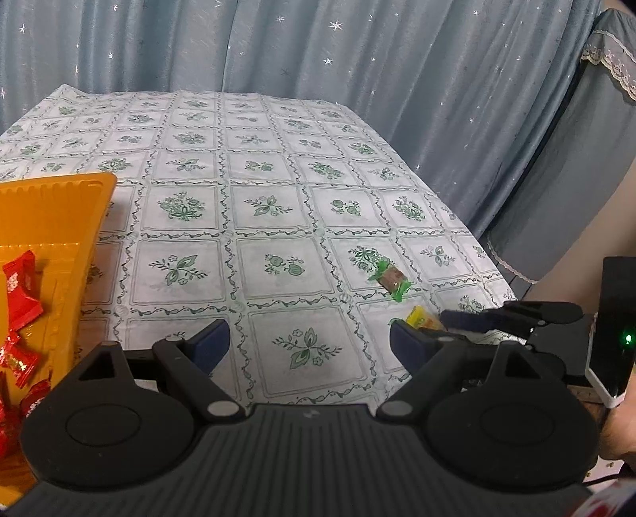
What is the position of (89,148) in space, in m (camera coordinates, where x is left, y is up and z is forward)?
(0.340, 0.158, 0.341)

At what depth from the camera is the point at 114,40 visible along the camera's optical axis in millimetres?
455

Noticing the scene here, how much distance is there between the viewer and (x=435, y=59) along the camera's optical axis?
0.72 metres

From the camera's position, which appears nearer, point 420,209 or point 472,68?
point 420,209

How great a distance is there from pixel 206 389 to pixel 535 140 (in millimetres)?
1383

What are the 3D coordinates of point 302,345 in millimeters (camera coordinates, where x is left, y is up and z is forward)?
(6, -76, 231)

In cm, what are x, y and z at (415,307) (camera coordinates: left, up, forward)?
(-10.7, -5.7, 28.5)

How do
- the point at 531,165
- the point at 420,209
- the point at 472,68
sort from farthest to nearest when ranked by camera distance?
the point at 531,165 → the point at 472,68 → the point at 420,209

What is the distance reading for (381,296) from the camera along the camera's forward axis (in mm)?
291

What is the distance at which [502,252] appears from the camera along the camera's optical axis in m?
1.12

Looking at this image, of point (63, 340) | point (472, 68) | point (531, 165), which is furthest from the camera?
point (531, 165)

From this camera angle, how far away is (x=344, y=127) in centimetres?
58.6

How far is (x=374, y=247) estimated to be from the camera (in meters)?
0.34

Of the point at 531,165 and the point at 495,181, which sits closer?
the point at 531,165

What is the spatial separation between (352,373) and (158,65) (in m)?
0.80

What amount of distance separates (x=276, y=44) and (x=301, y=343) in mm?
727

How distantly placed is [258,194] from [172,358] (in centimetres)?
29.3

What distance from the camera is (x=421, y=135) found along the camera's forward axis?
877mm

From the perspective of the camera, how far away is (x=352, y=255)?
12.63 inches

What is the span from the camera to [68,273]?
20.6cm

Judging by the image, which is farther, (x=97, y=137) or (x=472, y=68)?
(x=472, y=68)

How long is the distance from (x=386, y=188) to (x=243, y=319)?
308 millimetres

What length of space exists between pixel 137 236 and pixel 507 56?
4.205 ft
